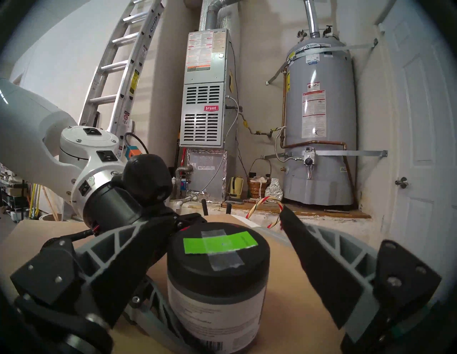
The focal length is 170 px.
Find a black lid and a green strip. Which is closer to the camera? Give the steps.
Black lid: at (191, 271), depth ≈ 8.7 cm
Green strip: at (241, 240), depth ≈ 12.0 cm
Comparison: 8.7 < 12.0
Answer: black lid
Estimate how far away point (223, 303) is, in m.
0.09
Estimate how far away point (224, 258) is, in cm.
9.9
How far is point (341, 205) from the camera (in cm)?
127.9
